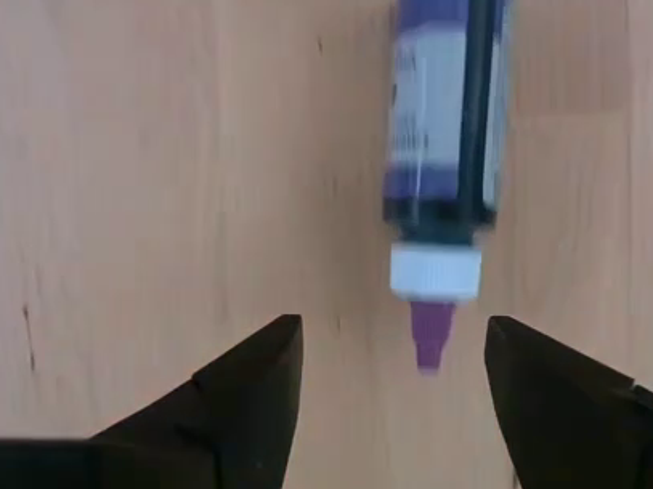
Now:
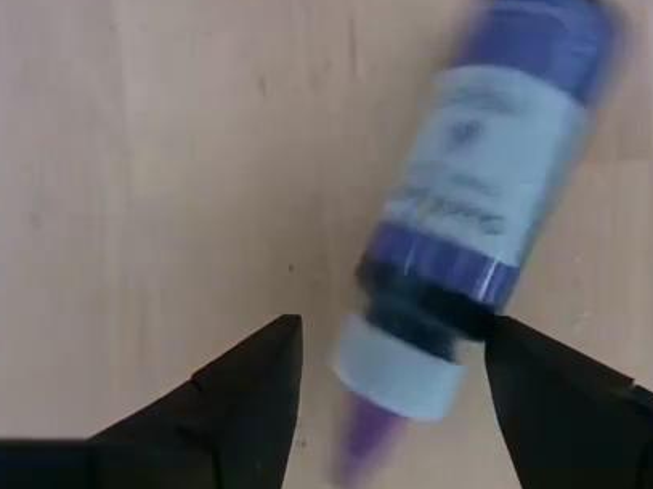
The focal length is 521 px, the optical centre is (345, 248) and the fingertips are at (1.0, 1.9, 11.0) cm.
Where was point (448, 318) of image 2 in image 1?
[461, 219]
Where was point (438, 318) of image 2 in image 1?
[454, 221]
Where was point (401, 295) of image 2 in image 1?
[422, 216]
